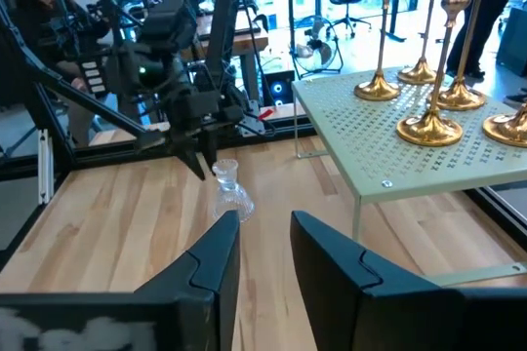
Q: Drag the tall gold candlestick located at (521, 130) horizontally toward the nearest side edge of the frame. Which of its sides is at the back, left or right?
A: left
Q: Which side of centre would the tall gold candlestick located at (521, 130) appear on in a copy of this photo wrongly mirrored left-to-right twice, right or left?
A: right
Q: Which side should I shove the matt pale-green perforated metal stand located at (393, 170) from, left or right, so it slides out of the frame across the more distant side edge?
A: right
Q: Suppose the short gold candlestick located at (459, 98) gets flicked horizontally so it leaves the picture as soon as possible. Does it go right or left?
A: right
